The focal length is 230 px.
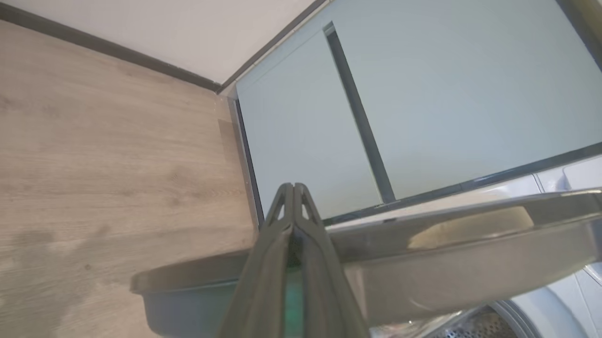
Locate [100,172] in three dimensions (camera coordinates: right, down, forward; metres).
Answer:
(-0.468, 0.024, 0.534)

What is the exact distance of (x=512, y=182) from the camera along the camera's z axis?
0.374 metres

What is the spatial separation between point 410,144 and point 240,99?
610 mm

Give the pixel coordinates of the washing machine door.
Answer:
(447, 263)

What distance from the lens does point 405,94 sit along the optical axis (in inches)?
19.57

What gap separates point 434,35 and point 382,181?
323 millimetres

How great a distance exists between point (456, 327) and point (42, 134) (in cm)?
93.0

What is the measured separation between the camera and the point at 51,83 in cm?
51.2

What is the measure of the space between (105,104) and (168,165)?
0.221 meters

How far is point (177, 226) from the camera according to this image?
633 mm

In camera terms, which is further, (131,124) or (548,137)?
(131,124)

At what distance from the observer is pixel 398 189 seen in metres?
0.493

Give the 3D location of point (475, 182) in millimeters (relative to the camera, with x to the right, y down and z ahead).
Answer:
(315, 36, 407)

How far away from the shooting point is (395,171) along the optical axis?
49.9cm

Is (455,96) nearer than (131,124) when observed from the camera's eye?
Yes

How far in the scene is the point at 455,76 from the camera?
1.448 ft

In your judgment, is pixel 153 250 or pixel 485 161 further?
pixel 153 250

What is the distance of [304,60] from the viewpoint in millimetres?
681
